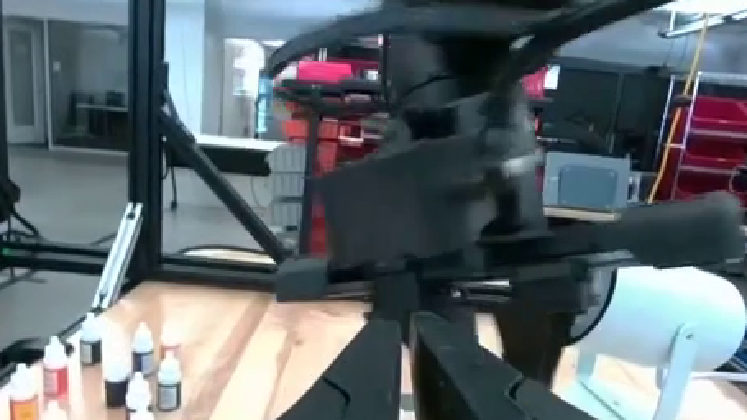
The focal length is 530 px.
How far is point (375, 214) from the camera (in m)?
0.16
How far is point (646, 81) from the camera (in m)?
4.27
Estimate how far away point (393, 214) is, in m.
0.16
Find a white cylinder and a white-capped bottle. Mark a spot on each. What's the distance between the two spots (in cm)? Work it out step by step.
White cylinder: pixel (659, 301), depth ≈ 40.6 cm
White-capped bottle: pixel (171, 376), depth ≈ 43.6 cm
Offset in the image plane ≈ 39.1 cm
Depth offset = 43.6 − 40.6 = 3.0 cm
Straight-line distance = √(offset in the image plane² + depth offset²) = √(39.1² + 3.0²) = 39.2 cm
